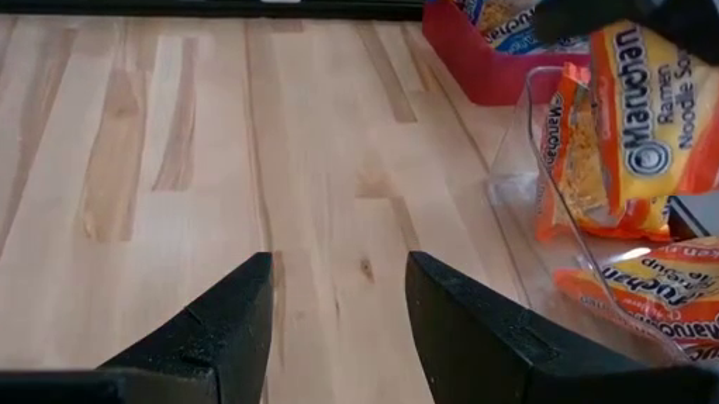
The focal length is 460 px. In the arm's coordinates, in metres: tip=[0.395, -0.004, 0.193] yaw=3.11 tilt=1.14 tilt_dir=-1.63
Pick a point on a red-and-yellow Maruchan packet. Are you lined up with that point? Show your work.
Red-and-yellow Maruchan packet: pixel (677, 116)
Spot straight below the gripper: below the image
Error right in the image ≈ 0.215 m
Error up in the image ≈ 0.165 m
Image right, in the arm's axes = (cos(yaw), sin(yaw)) = (cos(3.11), sin(3.11)) = (-1.000, 0.032)
Image up, in the arm's axes = (-sin(yaw), cos(yaw)) = (-0.032, -1.000)
Move = error right × image right + error up × image up = 0.215 × (-1.000, 0.032) + 0.165 × (-0.032, -1.000) = (-0.220, -0.158) m
Target = tip + move = (0.395, -0.004) + (-0.220, -0.158) = (0.175, -0.162) m
Distance to move = √((-0.220)² + (-0.158)²) = 0.271 m
Lined up (within 0.02 m)? 0.271 ≥ 0.02, so no
